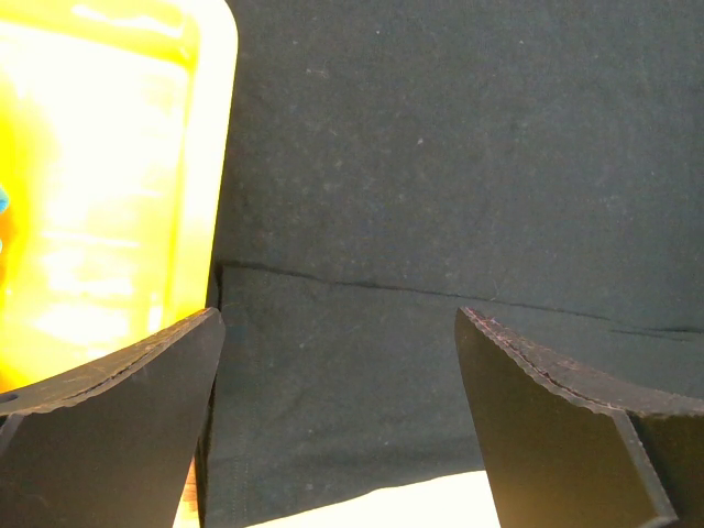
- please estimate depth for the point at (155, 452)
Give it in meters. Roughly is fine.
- 0.10 m.
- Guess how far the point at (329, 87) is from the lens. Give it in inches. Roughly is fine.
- 8 in.
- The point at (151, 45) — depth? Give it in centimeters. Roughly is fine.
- 17 cm.
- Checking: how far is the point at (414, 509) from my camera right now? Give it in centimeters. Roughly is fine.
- 28 cm.
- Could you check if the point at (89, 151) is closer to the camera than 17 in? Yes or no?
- Yes.
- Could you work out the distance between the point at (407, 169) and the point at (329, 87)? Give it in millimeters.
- 60 mm.
